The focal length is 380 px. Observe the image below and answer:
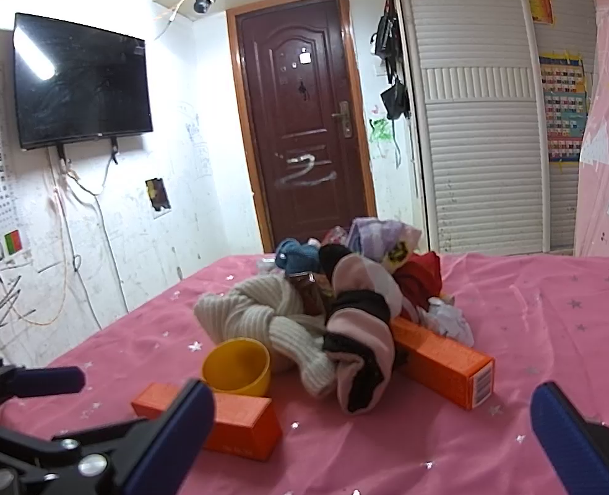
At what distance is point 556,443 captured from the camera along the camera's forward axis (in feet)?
0.243

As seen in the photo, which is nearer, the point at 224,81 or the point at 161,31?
the point at 161,31

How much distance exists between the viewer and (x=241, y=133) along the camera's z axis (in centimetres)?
279.0

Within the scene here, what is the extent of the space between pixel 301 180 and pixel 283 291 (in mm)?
2659

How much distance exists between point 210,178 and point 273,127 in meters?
0.612

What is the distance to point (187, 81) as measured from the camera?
2.524 metres

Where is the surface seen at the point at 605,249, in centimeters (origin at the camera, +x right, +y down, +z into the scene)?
(122.1, -2.2, 120.8)

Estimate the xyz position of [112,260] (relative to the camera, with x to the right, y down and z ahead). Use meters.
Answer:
(-0.921, 0.040, 1.650)

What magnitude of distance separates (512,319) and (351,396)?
0.489 feet

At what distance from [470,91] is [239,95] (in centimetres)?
166.5

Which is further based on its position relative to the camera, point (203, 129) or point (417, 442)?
point (203, 129)

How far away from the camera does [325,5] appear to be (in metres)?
2.419

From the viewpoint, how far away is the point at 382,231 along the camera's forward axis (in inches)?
10.31

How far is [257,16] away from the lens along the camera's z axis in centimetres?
253.3

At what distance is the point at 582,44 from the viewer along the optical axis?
163.7cm

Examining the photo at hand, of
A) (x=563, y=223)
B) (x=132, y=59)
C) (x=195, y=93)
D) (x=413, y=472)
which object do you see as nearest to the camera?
(x=413, y=472)

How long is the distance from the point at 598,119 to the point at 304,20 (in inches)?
83.86

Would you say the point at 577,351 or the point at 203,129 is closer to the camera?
the point at 577,351

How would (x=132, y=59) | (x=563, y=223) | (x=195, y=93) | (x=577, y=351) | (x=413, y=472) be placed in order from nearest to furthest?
(x=413, y=472) → (x=577, y=351) → (x=132, y=59) → (x=563, y=223) → (x=195, y=93)

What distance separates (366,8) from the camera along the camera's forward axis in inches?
91.11

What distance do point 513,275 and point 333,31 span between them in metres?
2.704

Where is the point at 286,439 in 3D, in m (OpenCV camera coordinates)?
(-0.012, 0.099, 0.181)

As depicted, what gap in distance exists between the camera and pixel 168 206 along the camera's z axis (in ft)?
7.336
